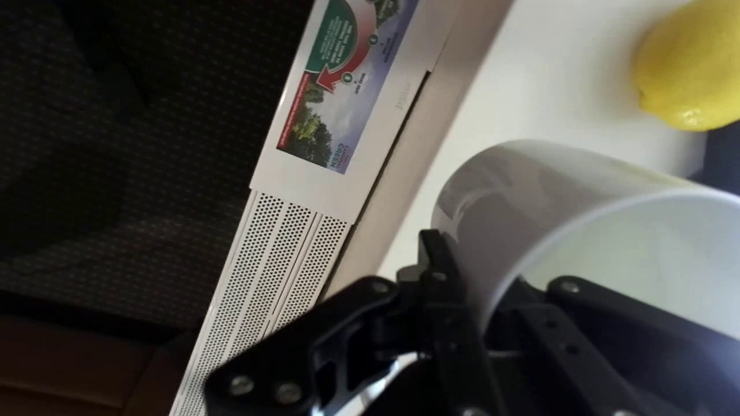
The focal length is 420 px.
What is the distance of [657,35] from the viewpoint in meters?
0.243

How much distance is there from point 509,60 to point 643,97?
8.1cm

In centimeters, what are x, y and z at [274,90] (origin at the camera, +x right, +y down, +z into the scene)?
(-23.0, -28.8, 101.6)

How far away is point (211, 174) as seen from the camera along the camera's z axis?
107.5 cm

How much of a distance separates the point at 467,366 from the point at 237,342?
0.505 meters

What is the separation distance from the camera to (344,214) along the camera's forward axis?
46.9 cm

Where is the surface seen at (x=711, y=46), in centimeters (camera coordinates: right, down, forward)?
(17.3, -8.3, 21.5)

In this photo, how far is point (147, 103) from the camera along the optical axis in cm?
98.8

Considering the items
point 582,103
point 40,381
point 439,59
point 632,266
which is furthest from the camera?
point 40,381

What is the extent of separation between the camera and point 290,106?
1.366ft

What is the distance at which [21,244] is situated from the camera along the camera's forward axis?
1093mm

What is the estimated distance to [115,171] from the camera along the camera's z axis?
1040 millimetres

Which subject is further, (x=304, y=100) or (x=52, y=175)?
(x=52, y=175)

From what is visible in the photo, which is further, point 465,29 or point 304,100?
point 304,100

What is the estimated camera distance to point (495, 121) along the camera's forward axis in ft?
0.877

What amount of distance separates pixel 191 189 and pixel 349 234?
2.411ft

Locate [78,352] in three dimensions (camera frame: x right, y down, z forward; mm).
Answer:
(-716, 348, 1043)

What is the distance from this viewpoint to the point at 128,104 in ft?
3.184

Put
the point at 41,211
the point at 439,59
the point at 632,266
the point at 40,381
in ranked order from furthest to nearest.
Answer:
the point at 41,211
the point at 40,381
the point at 439,59
the point at 632,266

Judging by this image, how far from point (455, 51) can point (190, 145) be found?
86.6cm

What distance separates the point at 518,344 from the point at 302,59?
36.0 centimetres

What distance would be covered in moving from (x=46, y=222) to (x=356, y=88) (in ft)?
3.453

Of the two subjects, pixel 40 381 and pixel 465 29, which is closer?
pixel 465 29
